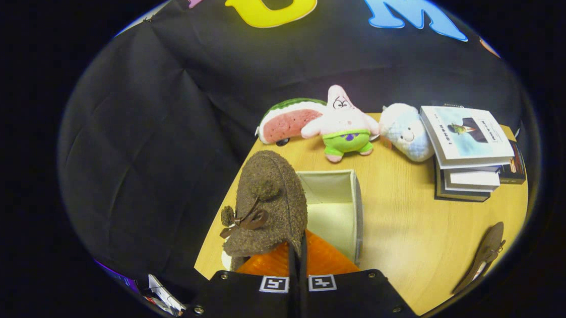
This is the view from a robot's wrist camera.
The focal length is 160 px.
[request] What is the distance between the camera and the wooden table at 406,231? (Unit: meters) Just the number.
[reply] 0.224
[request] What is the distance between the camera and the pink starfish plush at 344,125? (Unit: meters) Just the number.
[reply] 0.379
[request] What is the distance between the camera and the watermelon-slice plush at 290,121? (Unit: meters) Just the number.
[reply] 0.524
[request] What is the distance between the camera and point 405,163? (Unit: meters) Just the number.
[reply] 0.332
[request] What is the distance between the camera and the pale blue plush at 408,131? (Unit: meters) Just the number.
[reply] 0.286
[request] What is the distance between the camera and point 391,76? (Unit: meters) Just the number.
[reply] 0.340
